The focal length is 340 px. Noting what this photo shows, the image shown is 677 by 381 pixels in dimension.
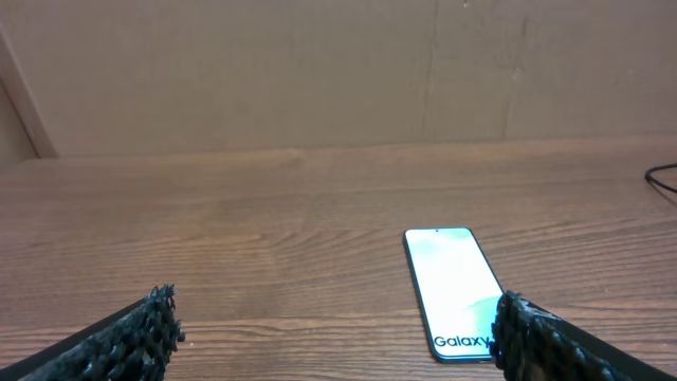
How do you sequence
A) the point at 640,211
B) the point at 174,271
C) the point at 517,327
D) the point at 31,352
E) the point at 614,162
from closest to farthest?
the point at 517,327 → the point at 31,352 → the point at 174,271 → the point at 640,211 → the point at 614,162

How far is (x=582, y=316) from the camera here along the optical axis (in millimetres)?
287

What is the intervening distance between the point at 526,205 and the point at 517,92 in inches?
9.88

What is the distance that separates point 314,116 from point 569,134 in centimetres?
46.5

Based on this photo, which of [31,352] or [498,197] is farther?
[498,197]

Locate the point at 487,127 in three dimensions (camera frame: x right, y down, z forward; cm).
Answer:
(26.3, -11.4, 61.1)

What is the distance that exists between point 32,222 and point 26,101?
252mm

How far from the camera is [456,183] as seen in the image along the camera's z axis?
0.485 metres

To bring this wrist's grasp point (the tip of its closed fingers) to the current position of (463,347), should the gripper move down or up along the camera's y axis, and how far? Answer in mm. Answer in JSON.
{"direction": "down", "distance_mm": 84}

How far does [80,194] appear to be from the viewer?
49.4 cm

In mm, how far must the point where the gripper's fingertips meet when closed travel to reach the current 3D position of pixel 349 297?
228

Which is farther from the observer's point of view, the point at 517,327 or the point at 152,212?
the point at 152,212

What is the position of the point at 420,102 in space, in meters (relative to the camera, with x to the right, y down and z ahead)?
(0.138, -0.152, 0.586)

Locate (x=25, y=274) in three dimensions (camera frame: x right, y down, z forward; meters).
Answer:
(-0.326, 0.087, 0.354)

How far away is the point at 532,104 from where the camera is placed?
0.594m

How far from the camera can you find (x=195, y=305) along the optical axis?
0.312 metres

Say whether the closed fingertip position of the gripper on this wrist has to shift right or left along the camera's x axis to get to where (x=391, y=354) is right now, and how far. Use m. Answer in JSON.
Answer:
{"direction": "right", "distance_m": 0.041}

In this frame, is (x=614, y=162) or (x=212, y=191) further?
(x=614, y=162)

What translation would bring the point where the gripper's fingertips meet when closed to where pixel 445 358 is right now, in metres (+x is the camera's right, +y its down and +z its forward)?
(0.080, 0.090, 0.158)

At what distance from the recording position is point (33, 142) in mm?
592

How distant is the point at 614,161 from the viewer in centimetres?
52.6

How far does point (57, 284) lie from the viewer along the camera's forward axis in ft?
1.117

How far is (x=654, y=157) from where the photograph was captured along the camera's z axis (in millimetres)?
536

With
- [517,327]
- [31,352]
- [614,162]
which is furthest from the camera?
[614,162]

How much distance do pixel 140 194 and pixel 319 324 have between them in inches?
13.79

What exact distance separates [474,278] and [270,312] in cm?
18.7

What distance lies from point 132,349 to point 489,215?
41.0 cm
